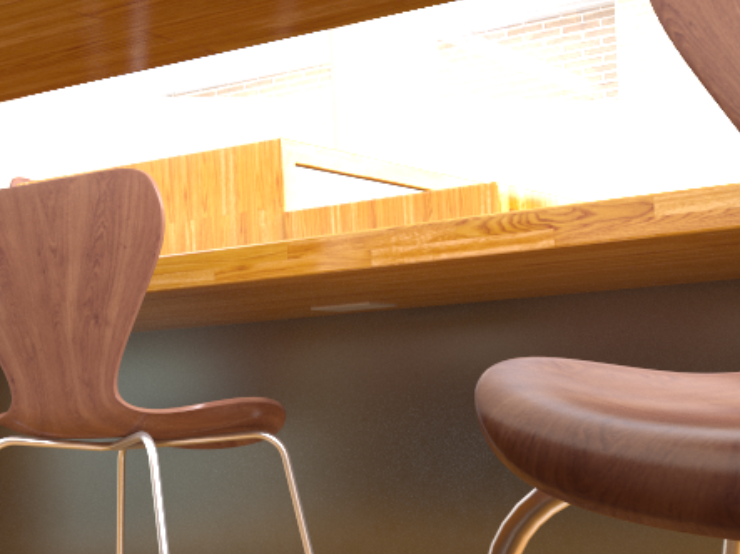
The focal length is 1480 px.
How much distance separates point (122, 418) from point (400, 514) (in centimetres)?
91

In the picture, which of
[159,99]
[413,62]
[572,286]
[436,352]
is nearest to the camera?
[572,286]

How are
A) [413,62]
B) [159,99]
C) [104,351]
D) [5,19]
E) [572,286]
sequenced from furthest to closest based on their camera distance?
[159,99] > [413,62] > [572,286] > [104,351] > [5,19]

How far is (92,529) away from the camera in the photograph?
9.92 feet

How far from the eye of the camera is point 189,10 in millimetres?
643

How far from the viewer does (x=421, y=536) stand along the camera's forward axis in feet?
8.64

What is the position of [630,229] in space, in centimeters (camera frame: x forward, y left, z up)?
(170, -29, 5)

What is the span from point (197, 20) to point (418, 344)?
202 centimetres

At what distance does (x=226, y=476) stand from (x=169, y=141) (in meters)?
6.02

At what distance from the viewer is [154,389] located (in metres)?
2.96

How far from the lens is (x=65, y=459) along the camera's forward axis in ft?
10.1

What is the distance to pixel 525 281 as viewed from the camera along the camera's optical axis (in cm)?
220

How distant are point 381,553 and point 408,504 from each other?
4.2 inches

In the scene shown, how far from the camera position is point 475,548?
258 cm

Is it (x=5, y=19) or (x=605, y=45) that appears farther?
(x=605, y=45)

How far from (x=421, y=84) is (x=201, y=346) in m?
3.14

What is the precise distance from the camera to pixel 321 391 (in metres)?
2.75

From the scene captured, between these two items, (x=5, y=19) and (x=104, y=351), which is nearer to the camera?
(x=5, y=19)

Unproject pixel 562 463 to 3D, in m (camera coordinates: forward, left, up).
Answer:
(0.54, -0.07, -0.07)

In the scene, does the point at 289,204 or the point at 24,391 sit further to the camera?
the point at 289,204

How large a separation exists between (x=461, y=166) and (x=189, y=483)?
196 inches

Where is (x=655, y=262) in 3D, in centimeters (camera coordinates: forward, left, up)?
(201, -38, 2)

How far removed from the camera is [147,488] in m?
2.95
